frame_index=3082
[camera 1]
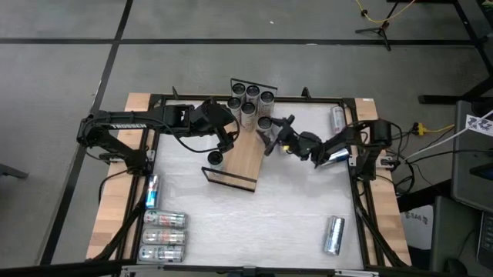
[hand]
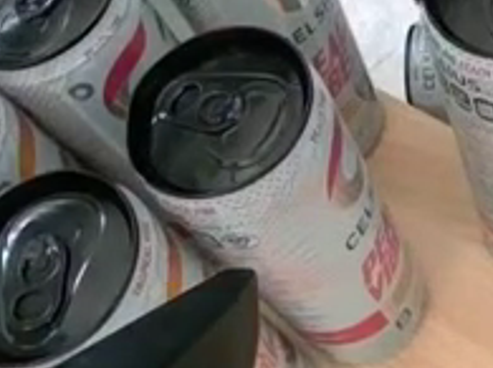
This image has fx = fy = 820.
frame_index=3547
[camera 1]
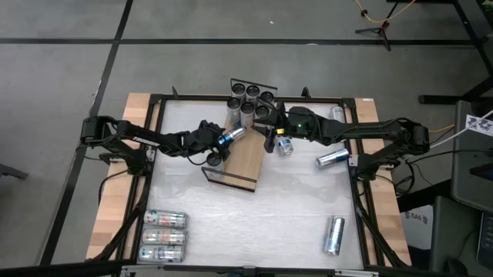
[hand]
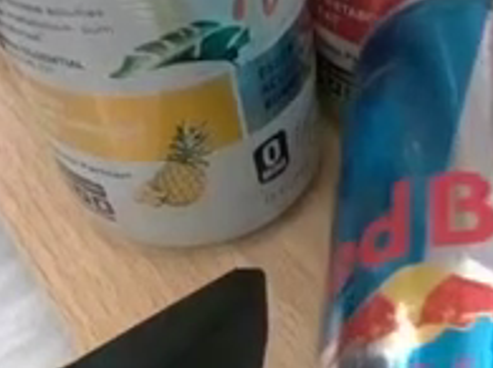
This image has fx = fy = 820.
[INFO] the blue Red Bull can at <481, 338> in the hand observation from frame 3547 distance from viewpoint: 9.7 cm
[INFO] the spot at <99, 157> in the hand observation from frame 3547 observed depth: 15.6 cm
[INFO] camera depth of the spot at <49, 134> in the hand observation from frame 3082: 27.9 cm
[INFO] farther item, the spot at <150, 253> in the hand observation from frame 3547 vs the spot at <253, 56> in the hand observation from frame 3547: the spot at <150, 253> in the hand observation from frame 3547
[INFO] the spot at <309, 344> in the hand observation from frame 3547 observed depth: 15.4 cm
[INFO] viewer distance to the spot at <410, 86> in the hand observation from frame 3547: 12.9 cm
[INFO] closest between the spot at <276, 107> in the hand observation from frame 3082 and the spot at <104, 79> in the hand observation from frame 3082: the spot at <276, 107> in the hand observation from frame 3082
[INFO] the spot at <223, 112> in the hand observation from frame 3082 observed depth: 22.4 cm
